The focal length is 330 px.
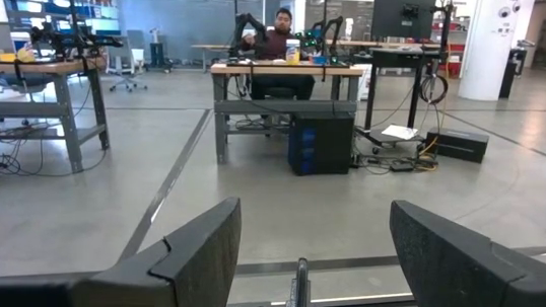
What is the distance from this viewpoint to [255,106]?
2.301 m

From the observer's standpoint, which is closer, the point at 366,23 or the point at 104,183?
the point at 104,183

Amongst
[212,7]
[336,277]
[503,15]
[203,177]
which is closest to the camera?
[336,277]

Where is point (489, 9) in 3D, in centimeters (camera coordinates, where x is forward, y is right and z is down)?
(371.1, 253.4, -168.7)

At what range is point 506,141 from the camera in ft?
9.295

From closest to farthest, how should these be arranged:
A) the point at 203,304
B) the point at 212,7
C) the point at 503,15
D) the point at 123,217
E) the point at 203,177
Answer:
1. the point at 203,304
2. the point at 123,217
3. the point at 203,177
4. the point at 503,15
5. the point at 212,7

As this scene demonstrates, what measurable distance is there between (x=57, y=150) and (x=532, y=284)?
124.68 inches

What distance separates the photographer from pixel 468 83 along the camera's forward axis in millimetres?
4018

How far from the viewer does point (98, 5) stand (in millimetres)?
4774

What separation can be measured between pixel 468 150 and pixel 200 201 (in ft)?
6.727

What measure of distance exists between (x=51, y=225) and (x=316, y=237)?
1324 millimetres

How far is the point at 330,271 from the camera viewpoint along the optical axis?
1367mm

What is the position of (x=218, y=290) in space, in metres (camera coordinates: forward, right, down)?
(0.083, -0.014, 0.034)

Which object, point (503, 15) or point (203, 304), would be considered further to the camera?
point (503, 15)

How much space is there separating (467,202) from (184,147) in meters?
2.059

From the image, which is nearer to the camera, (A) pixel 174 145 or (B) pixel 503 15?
(A) pixel 174 145

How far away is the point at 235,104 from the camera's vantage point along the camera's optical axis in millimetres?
2323

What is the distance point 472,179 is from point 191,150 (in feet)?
6.828

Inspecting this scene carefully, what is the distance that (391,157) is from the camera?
8.235ft

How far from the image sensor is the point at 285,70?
1.998 meters

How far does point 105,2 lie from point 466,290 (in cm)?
573.6

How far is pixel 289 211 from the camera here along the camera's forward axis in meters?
1.822

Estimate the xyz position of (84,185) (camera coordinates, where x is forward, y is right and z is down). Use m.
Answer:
(2.088, -1.173, 0.203)
